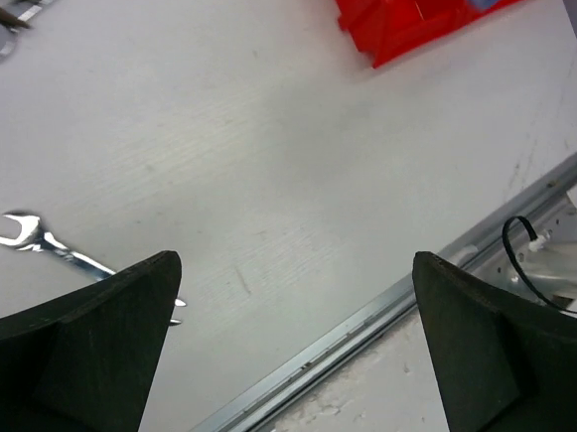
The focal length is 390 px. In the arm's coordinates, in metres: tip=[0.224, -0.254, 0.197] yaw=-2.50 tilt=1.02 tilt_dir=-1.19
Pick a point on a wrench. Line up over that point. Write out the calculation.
Wrench: at (35, 238)
Where the gripper would land: (213, 254)
Gap right in the picture ≈ -0.129 m
Gap up in the picture ≈ 0.013 m
Picture right, in the arm's axes = (cos(yaw), sin(yaw)) = (cos(-2.50), sin(-2.50)) = (-0.801, -0.598)
Picture up, in the arm's axes = (-sin(yaw), cos(yaw)) = (0.598, -0.801)
Move = gap right × picture right + gap up × picture up = -0.129 × (-0.801, -0.598) + 0.013 × (0.598, -0.801) = (0.111, 0.067) m
Target = tip + move = (0.224, -0.254) + (0.111, 0.067) = (0.335, -0.187) m
Distance to move = √(0.111² + 0.067²) = 0.130 m
Lined up before the move (within 0.02 m)? 0.130 ≥ 0.02, so no
